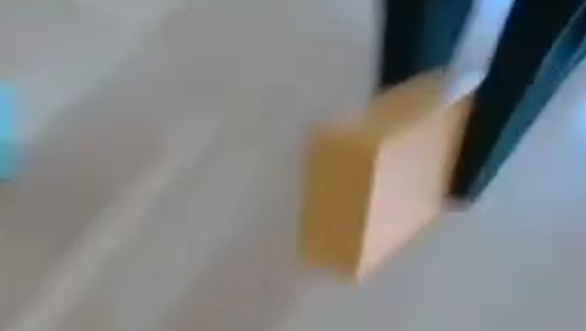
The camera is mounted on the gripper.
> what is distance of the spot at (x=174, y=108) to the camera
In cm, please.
38.3 centimetres.
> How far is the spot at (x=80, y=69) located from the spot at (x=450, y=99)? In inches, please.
9.8 inches.
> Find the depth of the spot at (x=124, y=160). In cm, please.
35.4 centimetres.
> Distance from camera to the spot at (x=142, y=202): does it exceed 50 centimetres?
No.
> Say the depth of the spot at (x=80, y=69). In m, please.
0.376 metres.
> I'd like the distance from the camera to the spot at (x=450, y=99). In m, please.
0.174 metres.
